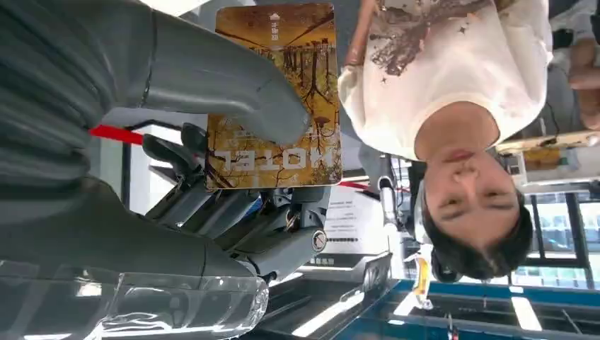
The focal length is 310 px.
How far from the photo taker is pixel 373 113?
0.71m

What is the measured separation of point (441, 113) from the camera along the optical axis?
2.051 ft

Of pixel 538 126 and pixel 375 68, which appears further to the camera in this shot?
pixel 538 126

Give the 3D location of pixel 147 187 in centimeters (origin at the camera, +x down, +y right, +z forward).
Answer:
(15.8, -164.8, 327.6)

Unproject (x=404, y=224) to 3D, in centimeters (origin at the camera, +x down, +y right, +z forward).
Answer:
(32.2, 64.8, 191.2)

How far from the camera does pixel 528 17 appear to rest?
0.61 meters

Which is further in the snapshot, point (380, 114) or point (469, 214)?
point (380, 114)

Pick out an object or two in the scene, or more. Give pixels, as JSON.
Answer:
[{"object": "yellow-brown hotel card", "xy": [320, 85]}]

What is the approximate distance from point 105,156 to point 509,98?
402.3 centimetres

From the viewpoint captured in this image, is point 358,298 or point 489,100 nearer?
point 489,100

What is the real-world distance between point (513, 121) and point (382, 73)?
286 mm

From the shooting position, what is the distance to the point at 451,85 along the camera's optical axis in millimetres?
615

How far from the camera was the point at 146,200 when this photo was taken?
10.672ft

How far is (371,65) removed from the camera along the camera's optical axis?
2.276 ft

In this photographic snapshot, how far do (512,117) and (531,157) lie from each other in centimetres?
207.6

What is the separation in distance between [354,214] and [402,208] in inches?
214.43

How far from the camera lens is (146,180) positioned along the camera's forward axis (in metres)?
3.30

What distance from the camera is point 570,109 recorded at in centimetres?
195.6
